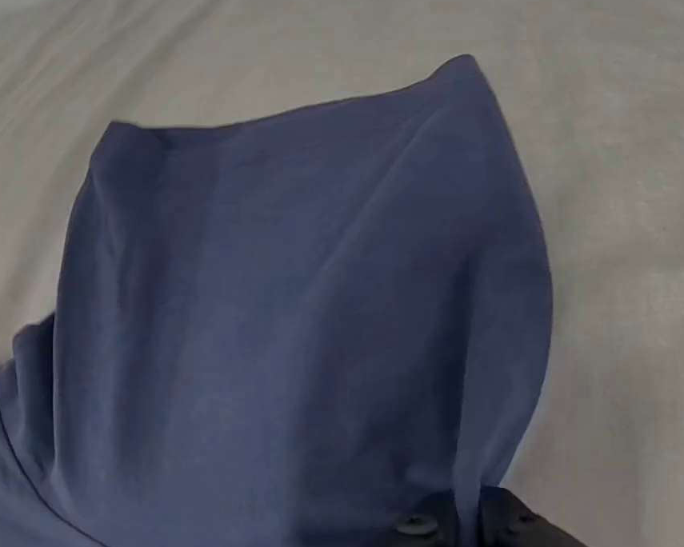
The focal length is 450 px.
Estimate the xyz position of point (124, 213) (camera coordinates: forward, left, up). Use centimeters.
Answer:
(18.1, 9.2, 2.5)

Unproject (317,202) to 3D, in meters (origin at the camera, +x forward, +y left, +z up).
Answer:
(0.160, 0.009, 0.025)

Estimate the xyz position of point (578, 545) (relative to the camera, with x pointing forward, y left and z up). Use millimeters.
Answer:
(66, -41, -51)

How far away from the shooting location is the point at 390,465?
10.9cm

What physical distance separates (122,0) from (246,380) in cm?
47.2

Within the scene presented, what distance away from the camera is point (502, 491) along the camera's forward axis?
93mm

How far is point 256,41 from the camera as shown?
0.245 meters

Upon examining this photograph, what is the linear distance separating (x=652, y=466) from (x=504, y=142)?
0.116m

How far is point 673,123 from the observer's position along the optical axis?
0.476 ft

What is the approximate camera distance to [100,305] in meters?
0.164

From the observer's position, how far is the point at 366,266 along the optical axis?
13.5cm

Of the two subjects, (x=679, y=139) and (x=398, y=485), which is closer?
(x=398, y=485)

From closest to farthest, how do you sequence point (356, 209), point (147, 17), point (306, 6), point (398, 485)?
1. point (398, 485)
2. point (356, 209)
3. point (306, 6)
4. point (147, 17)

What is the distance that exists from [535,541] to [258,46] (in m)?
0.260

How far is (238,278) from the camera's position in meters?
0.154

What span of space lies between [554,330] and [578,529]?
53mm

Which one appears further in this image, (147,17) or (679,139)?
(147,17)

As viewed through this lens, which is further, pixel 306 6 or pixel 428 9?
pixel 306 6

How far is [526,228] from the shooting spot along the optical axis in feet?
0.425

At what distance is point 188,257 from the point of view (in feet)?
0.545

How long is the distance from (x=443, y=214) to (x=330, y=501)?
0.089 m

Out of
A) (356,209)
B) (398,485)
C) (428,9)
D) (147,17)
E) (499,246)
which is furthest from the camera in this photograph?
(147,17)
